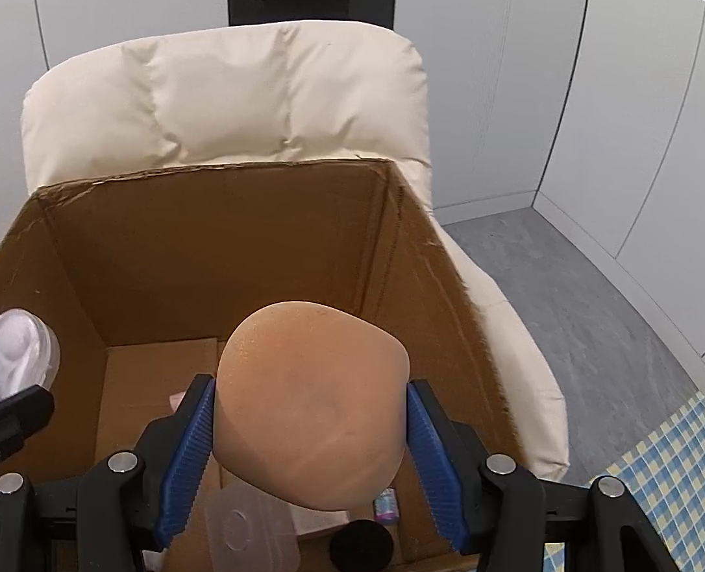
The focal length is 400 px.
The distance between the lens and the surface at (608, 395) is 90.2 cm.
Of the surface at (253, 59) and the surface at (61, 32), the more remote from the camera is the surface at (61, 32).
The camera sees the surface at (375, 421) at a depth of 10.8 cm.
